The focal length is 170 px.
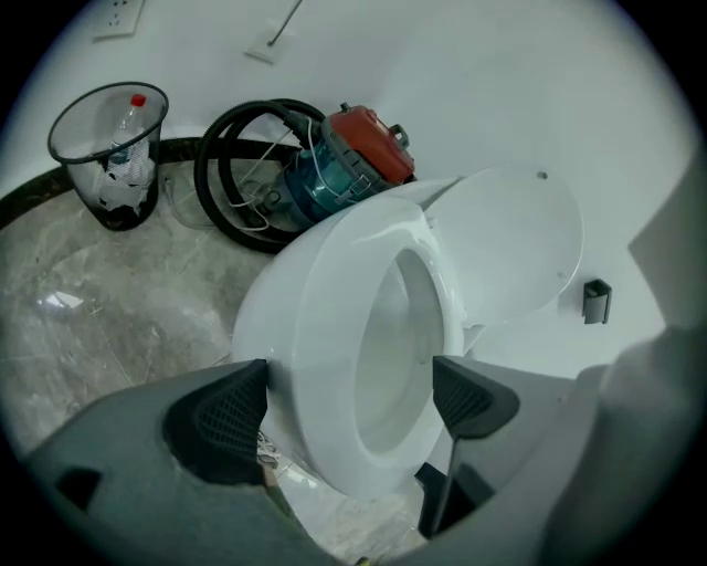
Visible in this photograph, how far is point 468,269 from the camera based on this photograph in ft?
1.16

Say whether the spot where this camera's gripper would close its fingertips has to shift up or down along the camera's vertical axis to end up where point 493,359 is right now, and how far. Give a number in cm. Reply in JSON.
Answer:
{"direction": "down", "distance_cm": 40.4}

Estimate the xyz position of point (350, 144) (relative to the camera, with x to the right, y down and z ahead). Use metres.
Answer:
(-0.009, -0.351, 0.360)

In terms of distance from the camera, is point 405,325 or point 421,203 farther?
point 405,325

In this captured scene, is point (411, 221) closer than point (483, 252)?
Yes

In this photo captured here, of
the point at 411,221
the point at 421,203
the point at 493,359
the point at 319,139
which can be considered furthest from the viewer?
the point at 493,359

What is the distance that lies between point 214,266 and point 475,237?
2.198ft

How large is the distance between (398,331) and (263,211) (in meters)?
0.55

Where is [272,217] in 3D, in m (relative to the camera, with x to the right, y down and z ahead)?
(-0.279, -0.215, 0.515)

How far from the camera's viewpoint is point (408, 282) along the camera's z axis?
0.39 metres

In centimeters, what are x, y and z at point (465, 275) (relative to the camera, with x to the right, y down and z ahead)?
(26.9, -1.1, 36.0)

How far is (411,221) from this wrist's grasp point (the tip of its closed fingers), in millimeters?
221

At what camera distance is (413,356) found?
14.23 inches

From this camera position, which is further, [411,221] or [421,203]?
[421,203]

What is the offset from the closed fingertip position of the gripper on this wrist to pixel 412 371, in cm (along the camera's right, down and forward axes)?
(12.2, 15.2, 22.4)

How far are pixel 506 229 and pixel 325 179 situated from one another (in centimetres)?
47.9

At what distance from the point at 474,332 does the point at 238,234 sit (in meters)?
0.71

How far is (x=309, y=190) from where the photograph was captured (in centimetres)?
46.4

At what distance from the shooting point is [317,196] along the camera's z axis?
46.7cm

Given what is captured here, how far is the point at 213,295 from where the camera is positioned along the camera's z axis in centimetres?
37.0

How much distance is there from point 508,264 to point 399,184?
1.280 feet

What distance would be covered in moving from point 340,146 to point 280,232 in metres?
0.33

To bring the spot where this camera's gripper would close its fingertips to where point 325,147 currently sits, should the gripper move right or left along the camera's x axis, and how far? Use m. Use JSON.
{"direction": "left", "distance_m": 0.085}

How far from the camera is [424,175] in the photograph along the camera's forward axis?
0.62m

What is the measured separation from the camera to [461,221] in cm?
32.5

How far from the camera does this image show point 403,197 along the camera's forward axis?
0.884 feet

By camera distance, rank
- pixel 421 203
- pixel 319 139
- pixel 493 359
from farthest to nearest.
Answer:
pixel 493 359 > pixel 319 139 > pixel 421 203
